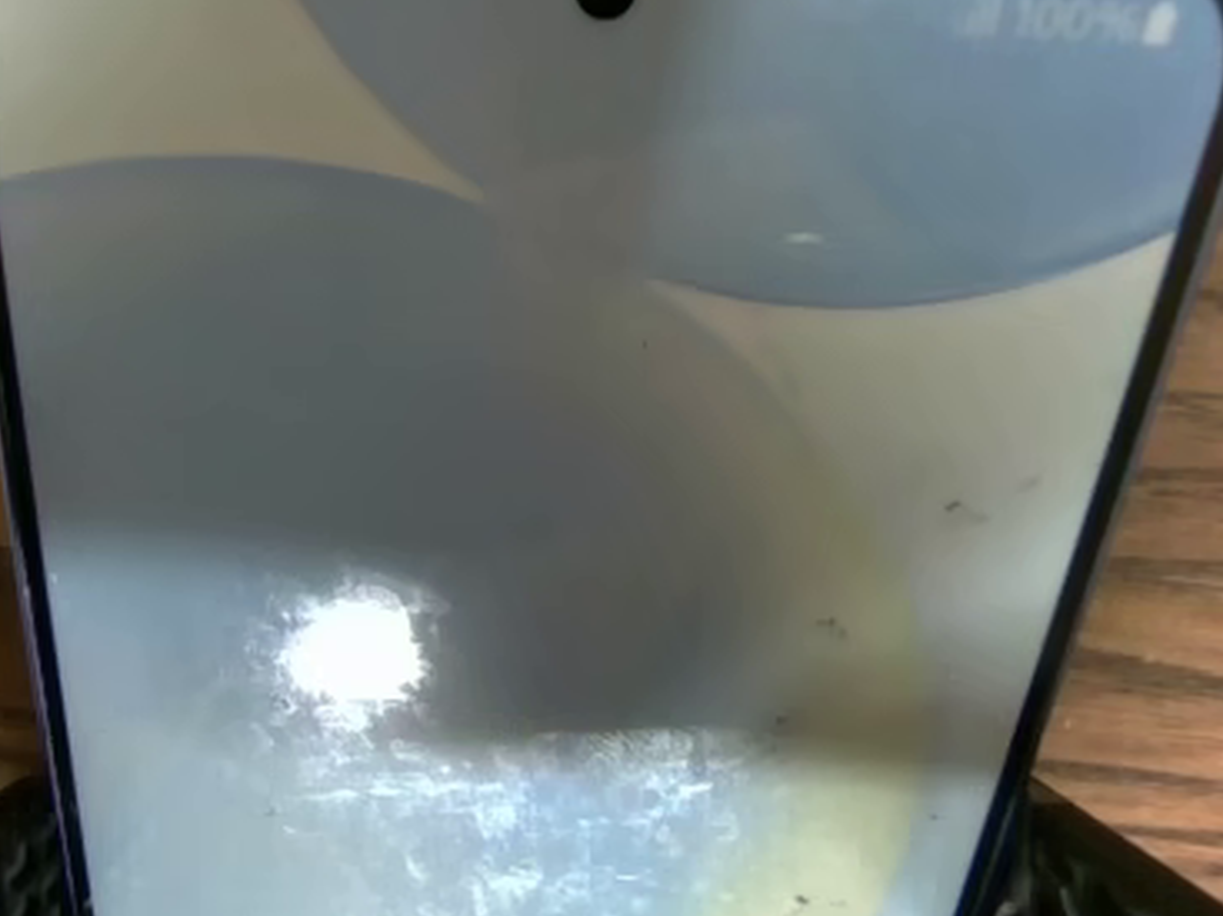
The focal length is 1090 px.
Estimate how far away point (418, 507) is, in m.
0.072
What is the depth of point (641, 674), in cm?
7.7
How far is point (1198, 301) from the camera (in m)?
0.076
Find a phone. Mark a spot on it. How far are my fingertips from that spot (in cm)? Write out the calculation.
Where the fingertips would meet: at (475, 839), depth ≈ 9.5 cm
Phone: at (591, 224), depth ≈ 6.4 cm
Forward = object depth − fingertip depth = 6.4 − 9.5 = -3.1 cm
Right of the fingertips ≈ 0.7 cm
Down from the fingertips ≈ -4.7 cm
Total distance = √(forward² + right² + down²) = √((-3.1)² + 0.7² + (-4.7)²) = 5.7 cm
